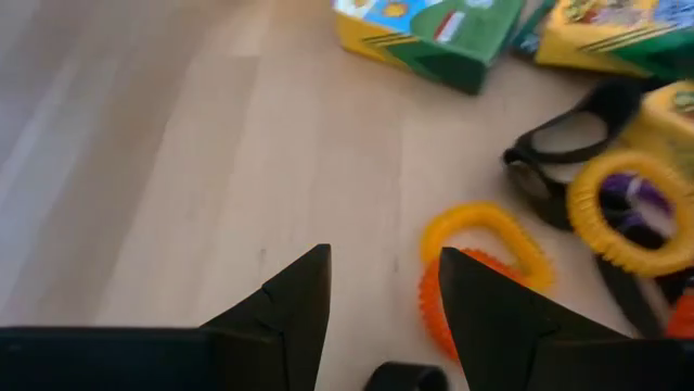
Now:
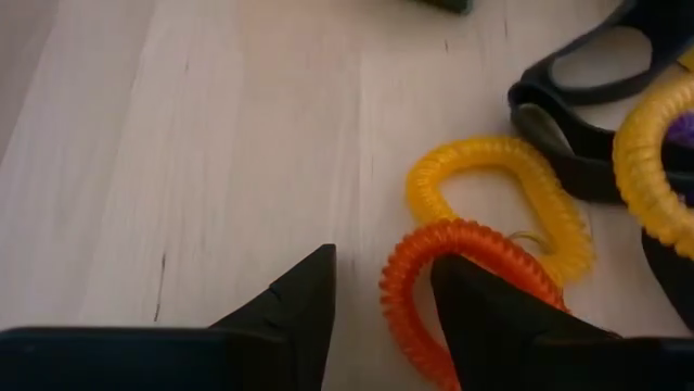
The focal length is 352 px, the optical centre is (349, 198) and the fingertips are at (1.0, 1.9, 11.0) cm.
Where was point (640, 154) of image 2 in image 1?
[584, 196]
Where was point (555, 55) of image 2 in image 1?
[536, 130]
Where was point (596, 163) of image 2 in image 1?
[559, 202]
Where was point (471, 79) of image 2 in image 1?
[478, 143]
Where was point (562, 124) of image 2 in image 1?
[540, 176]
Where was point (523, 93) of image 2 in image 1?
[512, 156]
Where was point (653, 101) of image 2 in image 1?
[595, 164]
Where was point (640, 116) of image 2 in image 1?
[585, 173]
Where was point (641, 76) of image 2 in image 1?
[594, 147]
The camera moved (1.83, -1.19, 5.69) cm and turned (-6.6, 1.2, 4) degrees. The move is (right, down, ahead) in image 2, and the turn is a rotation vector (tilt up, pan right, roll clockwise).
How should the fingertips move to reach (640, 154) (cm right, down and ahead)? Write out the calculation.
Same point in image 1: (584, 196)
Lens distortion: small
Without the rotation = (584, 196) rotated by (6.6, -1.2, -4) degrees = (574, 139)
Disparity in x = 574 - 640 = -66 px
Pixels from centre = 574 - 349 = 225 px
Depth = (focal length * move right - pixels from centre * move ahead) / disparity = (352 * 1.83 - 225 * 5.69) / (-66) = (644.16 - 1280.25) / (-66) = -636.09 / (-66) = 9.6 cm
Right of the camera = (x - centre x) * depth / focal length = (640 - 349) * 9.6 / 352 = 7.9 cm
Down from the camera = (y - centre y) * depth / focal length = (154 - 198) * 9.6 / 352 = -1.2 cm
From the fingertips = (right, down, depth) - fingertips = (7.9, -1.2, 9.6) - (1.0, 1.9, 11.0) = (6.9, -3.1, -1.4) cm
Between the fingers? no
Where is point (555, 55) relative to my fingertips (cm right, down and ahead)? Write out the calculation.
Same point in image 1: (536, 130)
Lens distortion: small
Without the rotation = (536, 130) rotated by (6.6, -1.2, -4) degrees = (526, 75)
Disparity in x = 526 - 555 = -29 px
Pixels from centre = 526 - 349 = 177 px
Depth = (focal length * move right - pixels from centre * move ahead) / disparity = (352 * 1.83 - 177 * 5.69) / (-29) = (644.16 - 1007.13) / (-29) = -362.97 / (-29) = 12.5 cm
Right of the camera = (x - centre x) * depth / focal length = (555 - 349) * 12.5 / 352 = 7.3 cm
Down from the camera = (y - centre y) * depth / focal length = (55 - 198) * 12.5 / 352 = -5.1 cm
From the fingertips = (right, down, depth) - fingertips = (7.3, -5.1, 12.5) - (1.0, 1.9, 11.0) = (6.3, -7.0, 1.5) cm
Between the fingers? no
